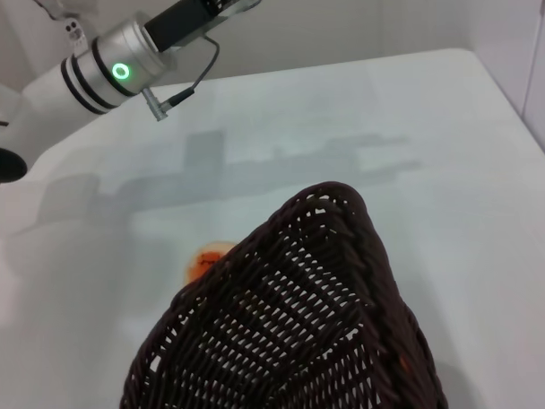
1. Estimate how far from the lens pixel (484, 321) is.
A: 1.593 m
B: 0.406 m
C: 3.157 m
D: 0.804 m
B
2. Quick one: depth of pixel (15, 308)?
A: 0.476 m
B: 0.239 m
A
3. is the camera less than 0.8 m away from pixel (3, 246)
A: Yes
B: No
A
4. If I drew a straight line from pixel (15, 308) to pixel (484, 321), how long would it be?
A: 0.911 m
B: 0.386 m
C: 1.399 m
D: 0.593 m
B
